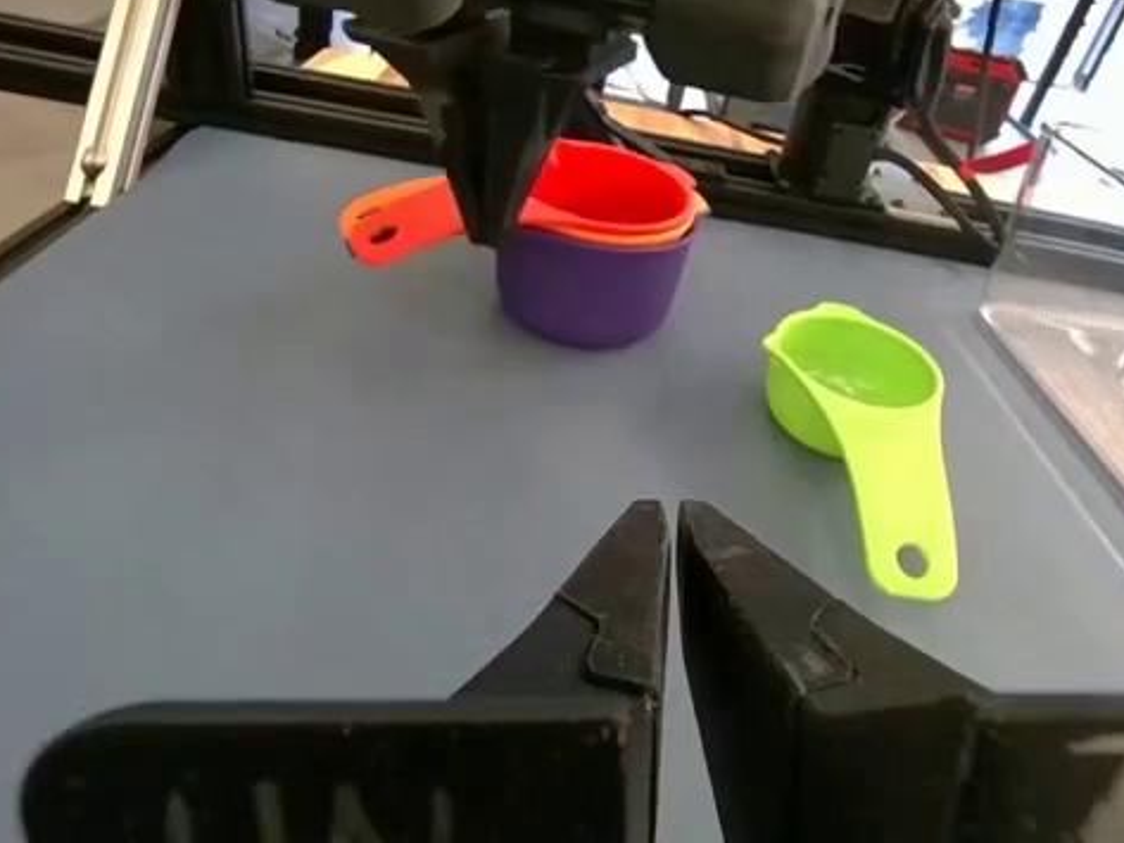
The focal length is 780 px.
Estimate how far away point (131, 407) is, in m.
0.258
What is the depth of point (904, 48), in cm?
39.9
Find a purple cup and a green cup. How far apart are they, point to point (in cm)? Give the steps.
Purple cup: pixel (588, 293), depth ≈ 29.9 cm
Green cup: pixel (851, 376), depth ≈ 32.3 cm
Offset across the image ≈ 11.3 cm
Depth offset = 32.3 - 29.9 = 2.4 cm
Distance = √(offset across the image² + depth offset²) = √(11.3² + 2.4²) = 11.6 cm
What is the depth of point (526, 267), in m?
0.300
